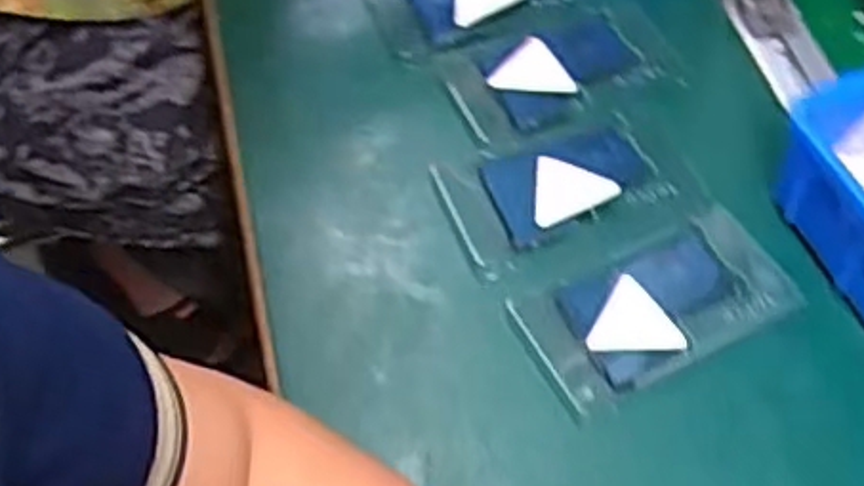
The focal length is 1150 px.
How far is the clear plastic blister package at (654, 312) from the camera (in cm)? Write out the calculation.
Opposite edges: (535, 364), (761, 249)
Actual size ~ 12.0 cm
Size in the image = sqrt((761 - 535)**2 + (364 - 249)**2) = 254 px
Distance = focal length * actual size / size in the image = 1150 * 12.0 / 254 = 54.3 cm
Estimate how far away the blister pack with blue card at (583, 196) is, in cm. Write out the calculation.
Opposite edges: (452, 228), (687, 165)
Actual size ~ 12.7 cm
Size in the image = sqrt((687 - 452)**2 + (228 - 165)**2) = 243 px
Distance = focal length * actual size / size in the image = 1150 * 12.7 / 243 = 60.1 cm
